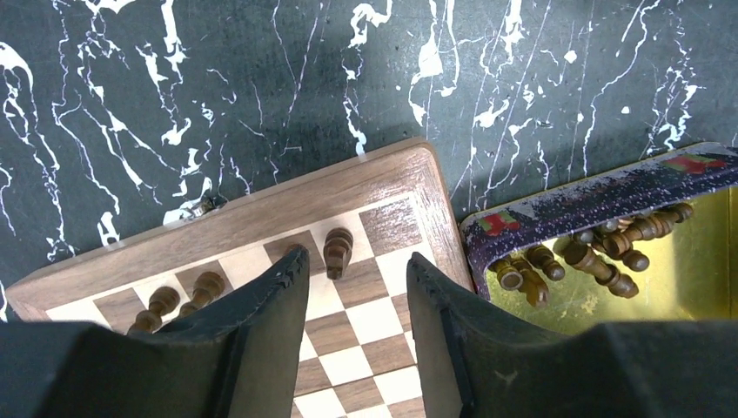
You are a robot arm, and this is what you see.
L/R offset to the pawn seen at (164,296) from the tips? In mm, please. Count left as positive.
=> 119
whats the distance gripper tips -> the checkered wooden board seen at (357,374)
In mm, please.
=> 147
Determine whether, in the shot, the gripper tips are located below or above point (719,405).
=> above
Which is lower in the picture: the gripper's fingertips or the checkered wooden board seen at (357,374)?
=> the checkered wooden board seen at (357,374)
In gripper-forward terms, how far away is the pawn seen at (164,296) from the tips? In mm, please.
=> 26
